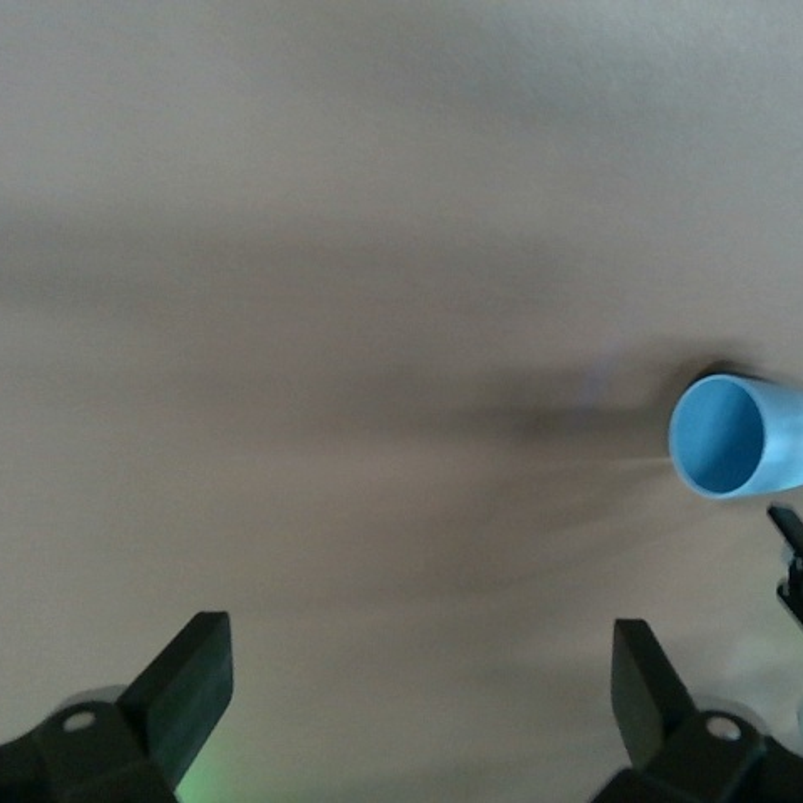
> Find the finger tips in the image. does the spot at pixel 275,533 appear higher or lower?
The spot at pixel 275,533 is higher in the image.
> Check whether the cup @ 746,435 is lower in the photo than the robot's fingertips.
No.
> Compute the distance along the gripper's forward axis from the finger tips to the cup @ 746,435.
About 25.8 cm.
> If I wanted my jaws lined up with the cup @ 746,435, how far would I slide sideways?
From here, 19.4 cm right.
